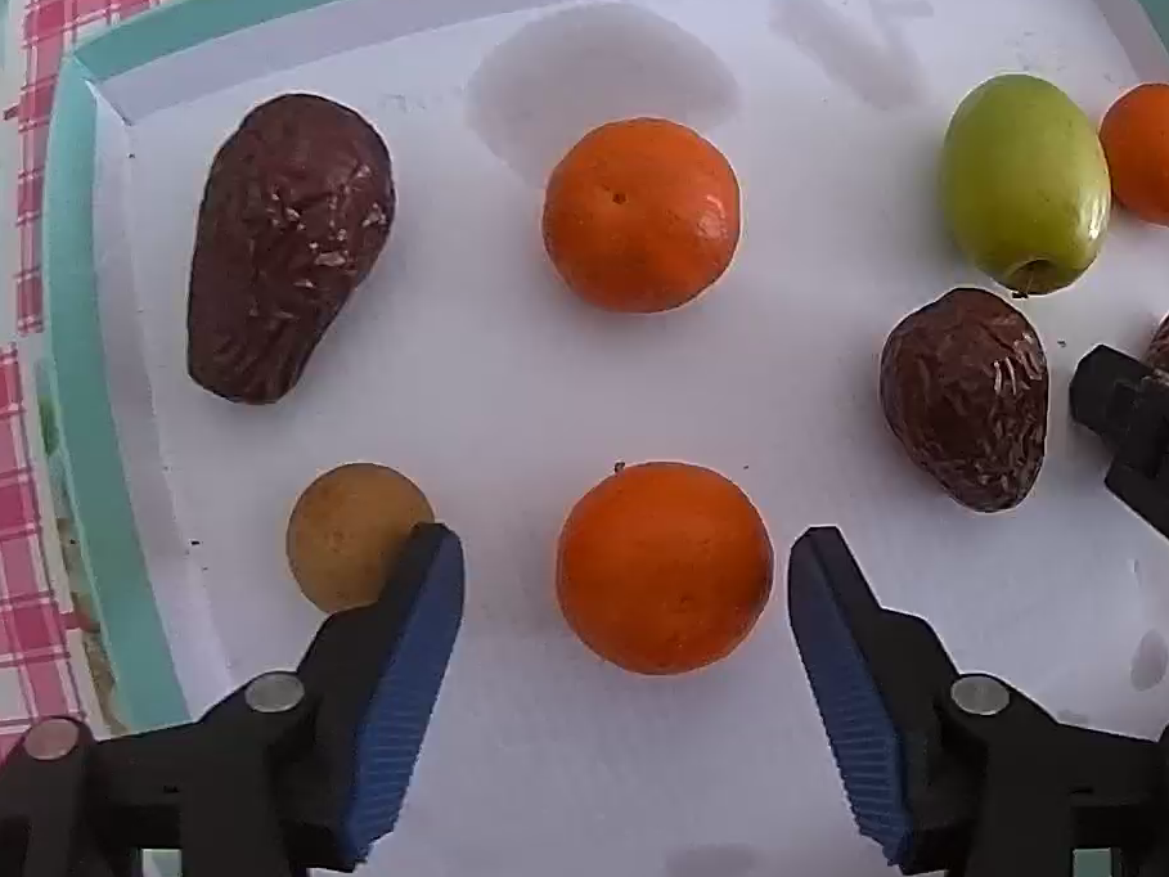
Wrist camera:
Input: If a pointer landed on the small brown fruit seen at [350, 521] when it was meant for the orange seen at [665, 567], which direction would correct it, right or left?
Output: right
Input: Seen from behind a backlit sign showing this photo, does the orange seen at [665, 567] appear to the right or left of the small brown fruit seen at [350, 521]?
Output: left
